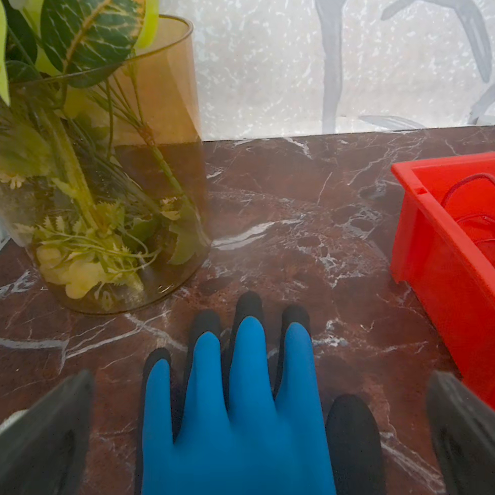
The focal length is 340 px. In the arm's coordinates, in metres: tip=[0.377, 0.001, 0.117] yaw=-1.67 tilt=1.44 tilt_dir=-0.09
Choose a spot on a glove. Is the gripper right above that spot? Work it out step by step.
Glove: at (253, 449)
Where the gripper would land: below the picture
Offset right in the picture ≈ -0.007 m
Offset up in the picture ≈ 0.020 m
Picture right, in the arm's axes = (cos(yaw), sin(yaw)) = (cos(-1.67), sin(-1.67)) = (-0.099, -0.995)
Picture up, in the arm's axes = (-sin(yaw), cos(yaw)) = (0.995, -0.099)
Move = offset right · picture right + offset up · picture up = -0.007 · (-0.099, -0.995) + 0.020 · (0.995, -0.099) = (0.021, 0.005) m
New position = tip + move = (0.377, 0.001) + (0.021, 0.005) = (0.398, 0.006) m
Length of the move = √(0.021² + 0.005²) = 0.022 m
Lined up (within 0.02 m)? 0.022 ≥ 0.02, so no
